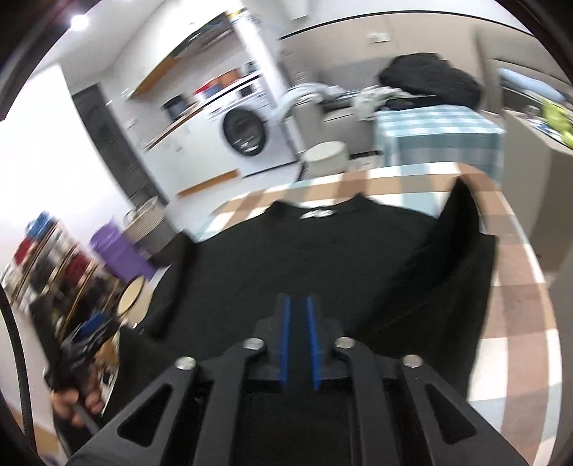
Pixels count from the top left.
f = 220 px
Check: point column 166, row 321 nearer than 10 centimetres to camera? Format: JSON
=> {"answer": false}
